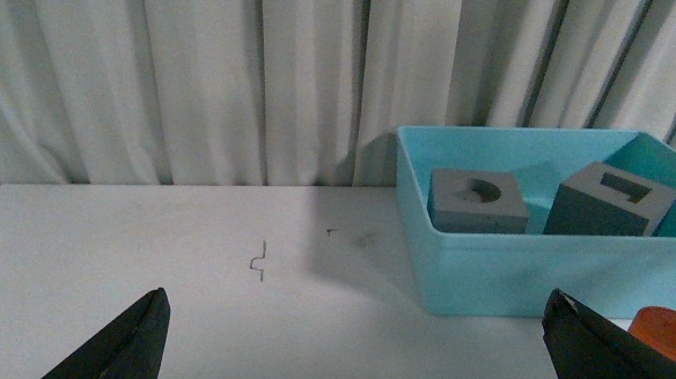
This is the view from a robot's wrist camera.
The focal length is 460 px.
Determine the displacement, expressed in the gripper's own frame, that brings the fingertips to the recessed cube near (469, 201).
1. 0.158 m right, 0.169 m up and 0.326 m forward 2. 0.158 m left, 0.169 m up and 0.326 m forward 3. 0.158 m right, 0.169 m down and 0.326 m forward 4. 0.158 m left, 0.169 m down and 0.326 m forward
3
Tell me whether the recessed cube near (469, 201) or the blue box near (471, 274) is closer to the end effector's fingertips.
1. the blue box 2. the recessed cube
1
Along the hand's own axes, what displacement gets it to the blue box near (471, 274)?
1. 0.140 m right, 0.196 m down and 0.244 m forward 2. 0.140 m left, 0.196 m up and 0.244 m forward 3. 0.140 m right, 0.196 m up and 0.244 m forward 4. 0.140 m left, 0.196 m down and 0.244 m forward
1
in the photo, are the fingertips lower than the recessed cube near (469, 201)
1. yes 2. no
1
